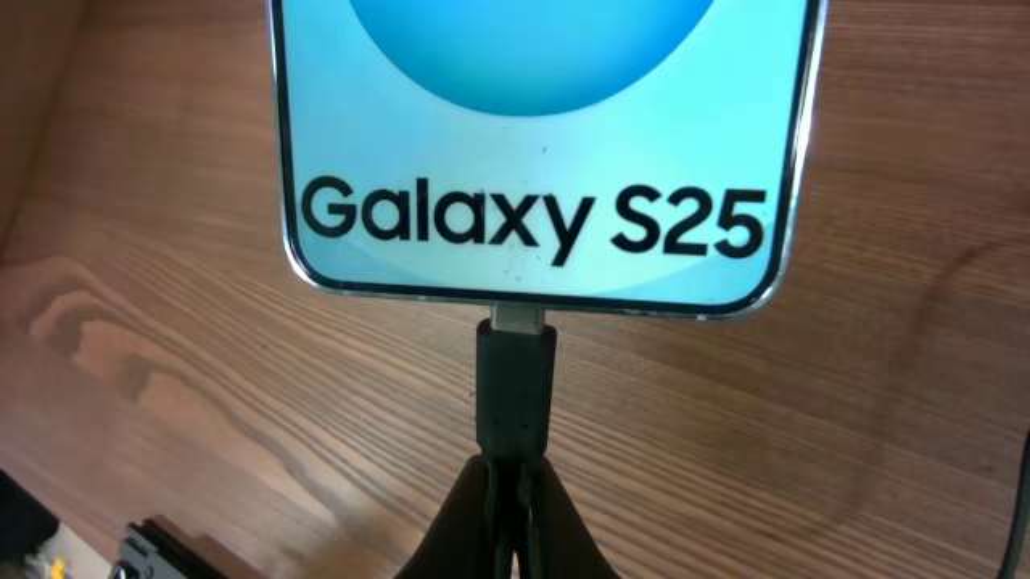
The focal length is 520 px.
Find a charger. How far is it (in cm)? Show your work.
Position in the image: (515, 378)
Endpoints: (477, 443), (546, 443)
Apparent span = 546 - 477 = 69 px
Actual span ≈ 1.2 cm
Depth = focal length · actual span / apparent span = 520 · 1.2 / 69 = 9.0 cm
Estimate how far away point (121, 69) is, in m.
0.603
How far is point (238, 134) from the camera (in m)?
0.498
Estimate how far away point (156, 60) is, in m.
0.576
